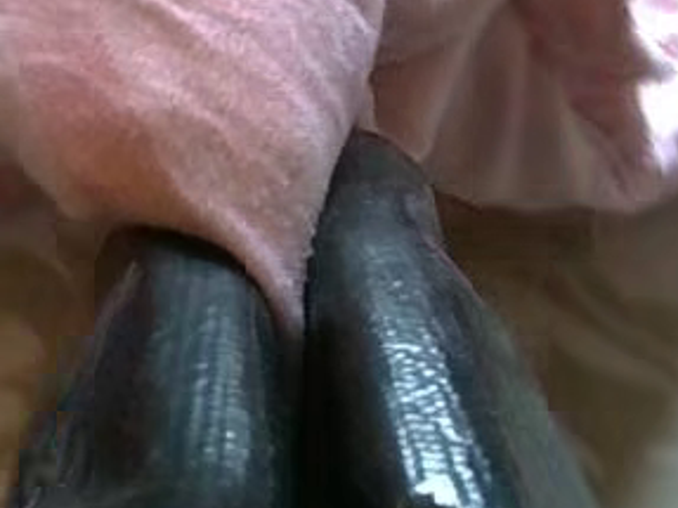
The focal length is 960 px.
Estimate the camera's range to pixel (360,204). ~7.3 cm
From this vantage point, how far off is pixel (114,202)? ~6.7 cm
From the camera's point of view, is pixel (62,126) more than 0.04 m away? yes
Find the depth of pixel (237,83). ~7.0 cm
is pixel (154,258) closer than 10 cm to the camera yes
